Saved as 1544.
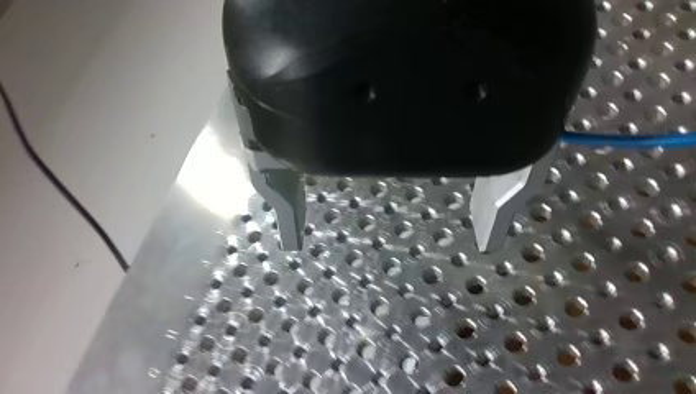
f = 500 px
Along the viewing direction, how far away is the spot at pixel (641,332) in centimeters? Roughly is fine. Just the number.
19
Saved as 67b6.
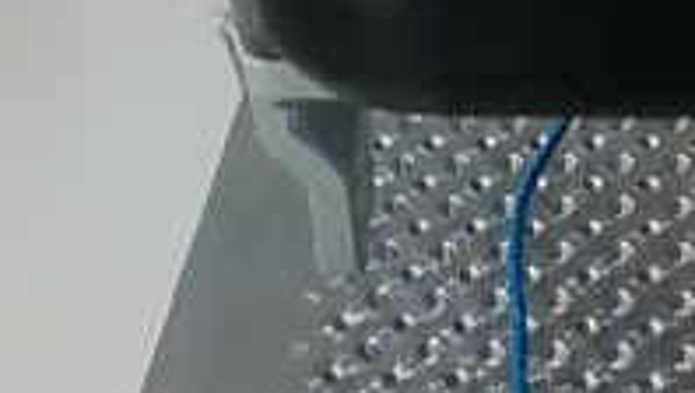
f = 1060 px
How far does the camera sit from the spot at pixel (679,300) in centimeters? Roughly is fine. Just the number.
34
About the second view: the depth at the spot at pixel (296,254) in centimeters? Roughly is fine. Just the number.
38
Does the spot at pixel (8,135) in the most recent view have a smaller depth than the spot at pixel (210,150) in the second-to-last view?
No
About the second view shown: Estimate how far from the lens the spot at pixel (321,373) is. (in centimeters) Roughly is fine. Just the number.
35
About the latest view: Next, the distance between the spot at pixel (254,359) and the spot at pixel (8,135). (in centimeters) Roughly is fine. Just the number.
121
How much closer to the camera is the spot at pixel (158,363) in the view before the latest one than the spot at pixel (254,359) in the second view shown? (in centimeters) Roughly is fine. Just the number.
10
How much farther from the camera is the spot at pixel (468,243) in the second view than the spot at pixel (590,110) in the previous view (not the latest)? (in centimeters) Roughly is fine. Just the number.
12
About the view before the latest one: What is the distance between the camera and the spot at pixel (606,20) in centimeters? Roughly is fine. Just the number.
27
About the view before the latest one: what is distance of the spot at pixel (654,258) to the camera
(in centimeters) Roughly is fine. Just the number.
20
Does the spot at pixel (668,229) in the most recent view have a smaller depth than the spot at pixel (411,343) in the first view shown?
No
